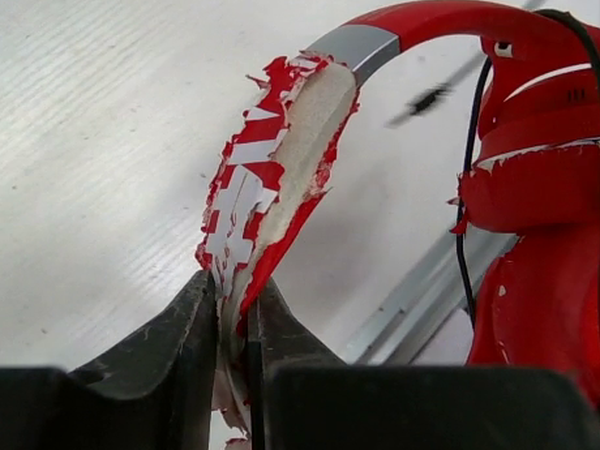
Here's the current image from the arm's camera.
The additional distance from the camera to pixel (x=58, y=107), beyond pixel (x=274, y=354), is 155 millimeters.
Relative to the camera, pixel (x=341, y=198) is deeper than pixel (x=105, y=7) by 74 millimeters.
Pixel (x=489, y=155) has a depth from the camera of 188 millimeters.
